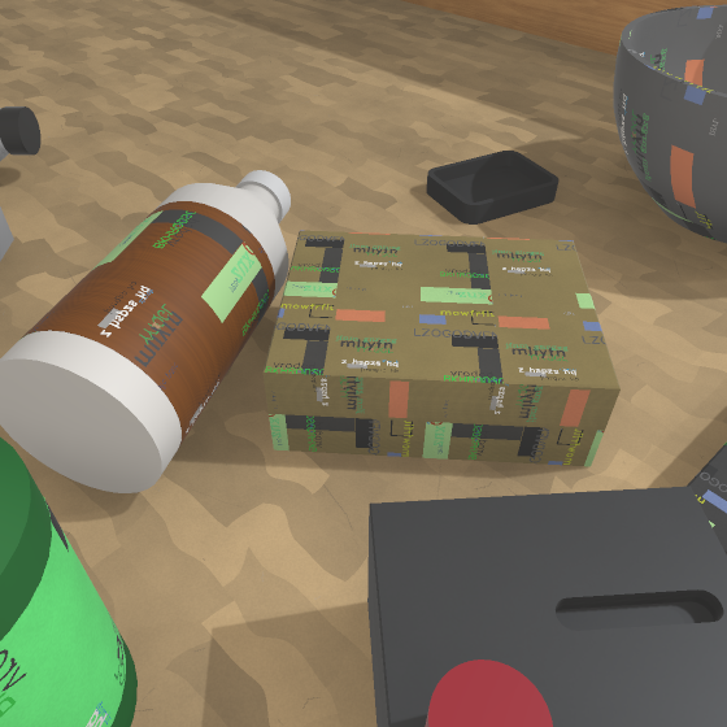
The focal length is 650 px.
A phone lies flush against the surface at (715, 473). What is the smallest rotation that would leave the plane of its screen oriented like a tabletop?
approximately 0 deg
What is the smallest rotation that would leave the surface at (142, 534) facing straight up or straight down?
approximately 0 deg
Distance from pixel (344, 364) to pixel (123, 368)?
approximately 7.8 cm
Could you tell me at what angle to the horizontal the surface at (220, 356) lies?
approximately 88 deg
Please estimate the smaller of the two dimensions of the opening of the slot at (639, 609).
approximately 0.8 cm
